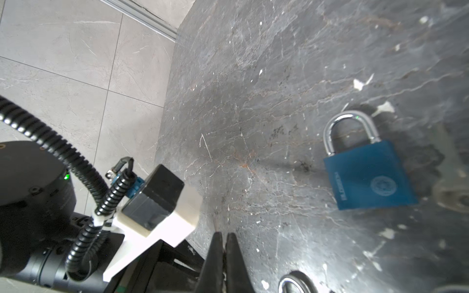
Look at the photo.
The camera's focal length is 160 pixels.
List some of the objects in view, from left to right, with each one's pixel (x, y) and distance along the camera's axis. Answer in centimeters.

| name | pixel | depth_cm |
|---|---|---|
| blue padlock | [372, 175] | 9.6 |
| metal ring | [372, 133] | 10.3 |

